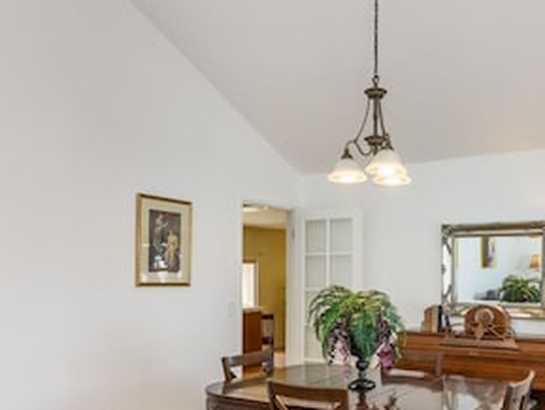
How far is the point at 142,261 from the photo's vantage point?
4.31 m

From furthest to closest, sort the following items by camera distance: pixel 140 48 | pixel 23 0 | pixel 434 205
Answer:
1. pixel 434 205
2. pixel 140 48
3. pixel 23 0

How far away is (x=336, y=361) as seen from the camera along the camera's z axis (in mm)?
3312

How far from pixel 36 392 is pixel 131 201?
140 centimetres

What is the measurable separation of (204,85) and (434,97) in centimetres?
175

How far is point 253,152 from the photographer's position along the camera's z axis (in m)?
5.49

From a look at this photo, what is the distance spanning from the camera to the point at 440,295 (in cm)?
517

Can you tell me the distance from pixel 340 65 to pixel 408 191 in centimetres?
147

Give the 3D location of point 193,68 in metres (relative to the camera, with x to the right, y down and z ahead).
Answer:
(-0.61, -1.03, 4.90)

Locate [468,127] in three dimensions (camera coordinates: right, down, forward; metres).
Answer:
(1.48, -0.57, 4.83)

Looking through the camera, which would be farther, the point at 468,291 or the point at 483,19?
the point at 468,291

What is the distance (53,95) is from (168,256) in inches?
54.5

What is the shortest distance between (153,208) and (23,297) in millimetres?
1200

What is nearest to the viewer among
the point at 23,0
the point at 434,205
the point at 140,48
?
the point at 23,0

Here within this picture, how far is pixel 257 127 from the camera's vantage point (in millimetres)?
5478

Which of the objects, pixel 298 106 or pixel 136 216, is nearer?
pixel 136 216

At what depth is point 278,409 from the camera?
9.16 ft

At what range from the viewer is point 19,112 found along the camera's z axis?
11.8 ft

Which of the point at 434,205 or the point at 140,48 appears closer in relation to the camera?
the point at 140,48

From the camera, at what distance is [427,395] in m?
3.08

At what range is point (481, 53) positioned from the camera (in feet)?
13.6

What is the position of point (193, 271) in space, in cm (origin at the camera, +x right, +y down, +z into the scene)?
(-61, 52, 477)

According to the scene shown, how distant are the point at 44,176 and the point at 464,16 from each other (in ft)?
8.79
